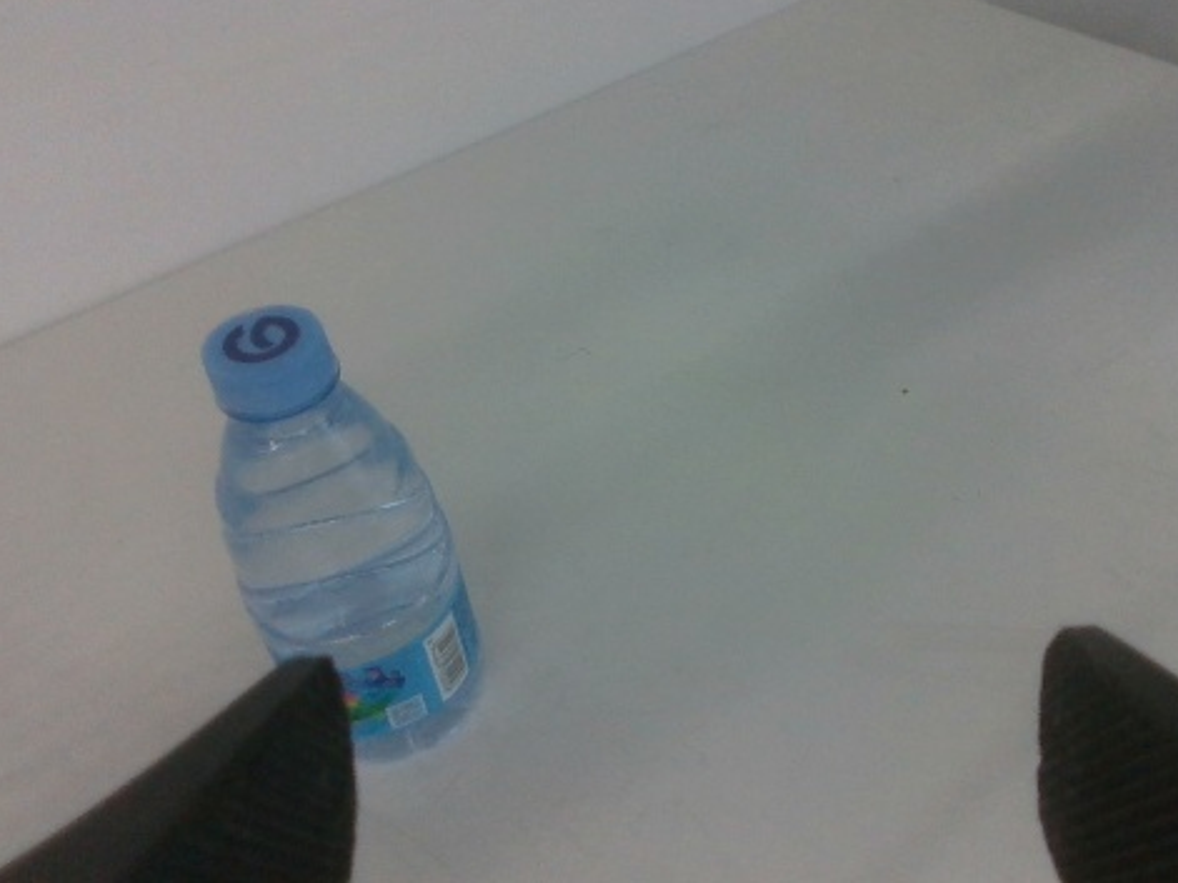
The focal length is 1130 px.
depth of the bottle at pixel x=338, y=541
No need to be exact.
31 cm

Can you estimate how wide the bottle at pixel x=338, y=541 actually is? No need to be exact.
6 cm

